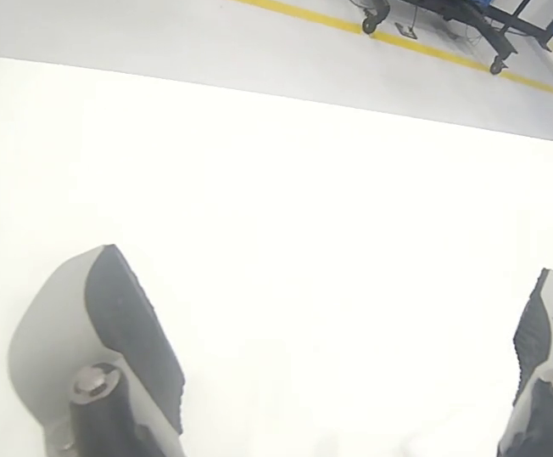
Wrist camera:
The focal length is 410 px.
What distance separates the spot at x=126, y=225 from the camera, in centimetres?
About 28.7 centimetres from the camera.
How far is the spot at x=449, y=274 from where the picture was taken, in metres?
0.358 metres, roughly.
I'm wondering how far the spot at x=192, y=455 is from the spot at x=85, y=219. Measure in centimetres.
Around 15.9 centimetres.
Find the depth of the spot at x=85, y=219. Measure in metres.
Depth: 0.280 metres.
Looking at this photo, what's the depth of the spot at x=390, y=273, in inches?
About 13.2 inches from the camera.
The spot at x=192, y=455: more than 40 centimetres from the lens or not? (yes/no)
No.
